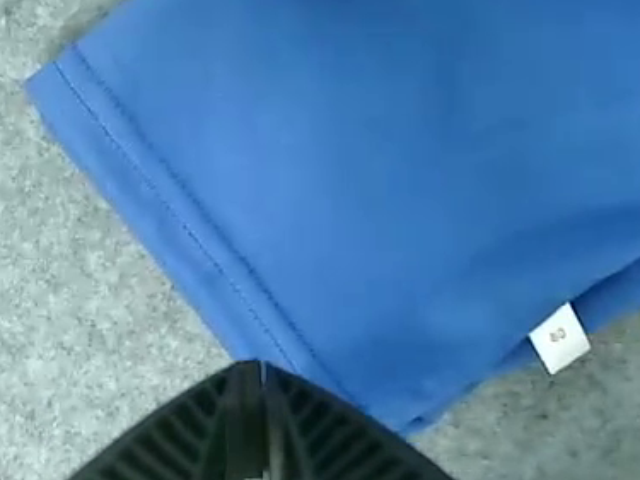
[request] Estimate the distance from the camera to the tag.
[reply] The distance from the camera to the tag is 228 millimeters.
[request] how wide is the tag, more than 40 millimeters?
[reply] Nope
[request] What depth would a depth sensor at the camera report for the blue shirt?
[reply] The distance between the lens and the blue shirt is 215 millimeters.
